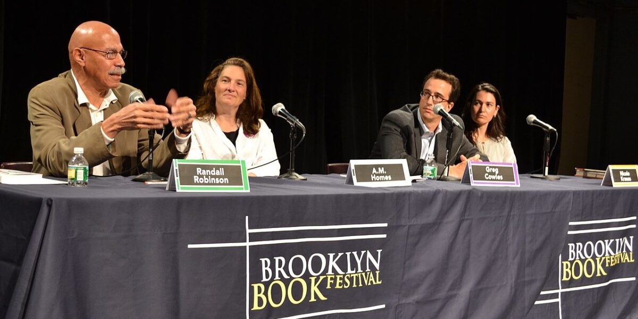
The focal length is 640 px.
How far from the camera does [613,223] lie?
97.7 inches

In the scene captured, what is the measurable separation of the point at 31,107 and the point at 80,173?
0.63 m

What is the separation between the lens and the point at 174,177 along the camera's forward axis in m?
1.67

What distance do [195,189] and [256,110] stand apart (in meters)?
1.41

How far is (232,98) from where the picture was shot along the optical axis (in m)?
2.95

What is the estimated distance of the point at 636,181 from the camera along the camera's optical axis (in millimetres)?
2709

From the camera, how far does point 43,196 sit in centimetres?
142

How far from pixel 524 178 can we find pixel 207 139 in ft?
4.71

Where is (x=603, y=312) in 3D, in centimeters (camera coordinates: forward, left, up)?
(243, -108, -58)

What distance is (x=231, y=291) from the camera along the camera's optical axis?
164 centimetres

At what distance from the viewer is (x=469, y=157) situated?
10.6ft

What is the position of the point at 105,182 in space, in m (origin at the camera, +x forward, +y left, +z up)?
(1.89, 0.63, -0.07)

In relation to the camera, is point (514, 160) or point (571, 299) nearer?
point (571, 299)

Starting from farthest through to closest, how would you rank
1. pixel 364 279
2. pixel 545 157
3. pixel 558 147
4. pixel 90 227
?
pixel 558 147
pixel 545 157
pixel 364 279
pixel 90 227

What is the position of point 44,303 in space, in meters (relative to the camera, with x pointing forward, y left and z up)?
(1.37, 0.59, -0.31)

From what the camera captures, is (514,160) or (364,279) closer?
(364,279)

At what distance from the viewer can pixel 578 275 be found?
2.35 metres

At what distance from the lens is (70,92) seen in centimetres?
228

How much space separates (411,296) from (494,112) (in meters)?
1.99

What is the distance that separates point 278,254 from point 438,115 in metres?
1.60

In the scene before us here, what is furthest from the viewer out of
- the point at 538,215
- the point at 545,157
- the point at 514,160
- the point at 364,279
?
the point at 514,160

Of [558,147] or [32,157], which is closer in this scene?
[32,157]

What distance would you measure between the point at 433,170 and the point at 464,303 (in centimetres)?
64
